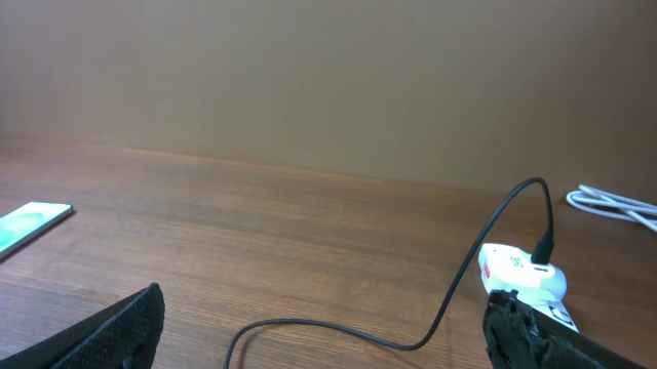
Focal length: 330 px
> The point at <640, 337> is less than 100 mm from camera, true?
nope
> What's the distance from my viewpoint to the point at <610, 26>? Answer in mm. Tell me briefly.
Close to 456 mm.
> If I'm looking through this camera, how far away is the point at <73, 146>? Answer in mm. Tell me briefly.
Maybe 678 mm.
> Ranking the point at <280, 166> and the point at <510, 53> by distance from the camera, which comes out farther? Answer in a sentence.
My answer is the point at <280, 166>.
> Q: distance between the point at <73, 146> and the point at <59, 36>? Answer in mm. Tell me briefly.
roughly 209 mm
